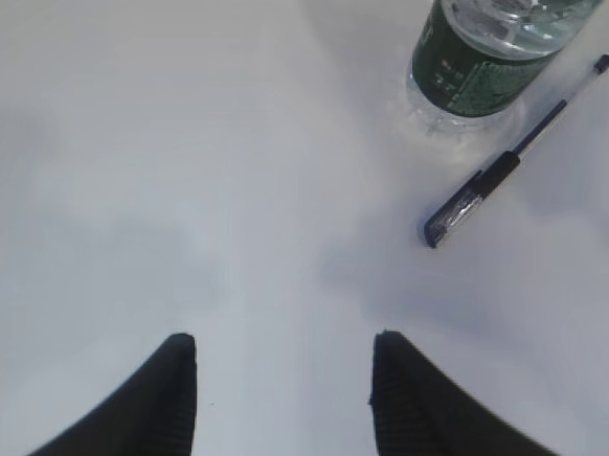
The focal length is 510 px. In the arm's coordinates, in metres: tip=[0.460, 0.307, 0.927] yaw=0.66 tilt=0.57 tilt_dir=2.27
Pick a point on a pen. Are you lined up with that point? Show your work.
Pen: at (511, 168)
Going straight down, the gripper lands at: (285, 351)
Error right in the picture ≈ 0.122 m
Error up in the picture ≈ 0.099 m
Picture right, in the arm's axes = (cos(yaw), sin(yaw)) = (cos(0.66), sin(0.66)) = (0.790, 0.613)
Picture up, in the arm's axes = (-sin(yaw), cos(yaw)) = (-0.613, 0.790)
Move = error right * picture right + error up * picture up = 0.122 * (0.790, 0.613) + 0.099 * (-0.613, 0.790) = (0.036, 0.153) m
Target = tip + move = (0.460, 0.307) + (0.036, 0.153) = (0.496, 0.460) m
Distance to move = sqrt(0.036^2 + 0.153^2) = 0.157 m
Lined up (within 0.02 m)? 0.157 >= 0.02, so no
